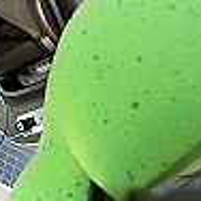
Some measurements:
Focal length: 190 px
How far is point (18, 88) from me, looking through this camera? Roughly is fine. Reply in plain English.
46 centimetres from the camera.

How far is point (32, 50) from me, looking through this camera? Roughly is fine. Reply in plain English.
34 centimetres from the camera.

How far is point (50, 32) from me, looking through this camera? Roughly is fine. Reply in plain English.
33 centimetres from the camera.

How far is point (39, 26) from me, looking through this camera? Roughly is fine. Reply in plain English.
32 centimetres from the camera.

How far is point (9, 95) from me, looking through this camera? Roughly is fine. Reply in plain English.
42 centimetres from the camera.

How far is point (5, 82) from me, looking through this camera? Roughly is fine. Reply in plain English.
44 centimetres from the camera.

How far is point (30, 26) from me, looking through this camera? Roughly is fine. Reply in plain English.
About 29 centimetres from the camera.

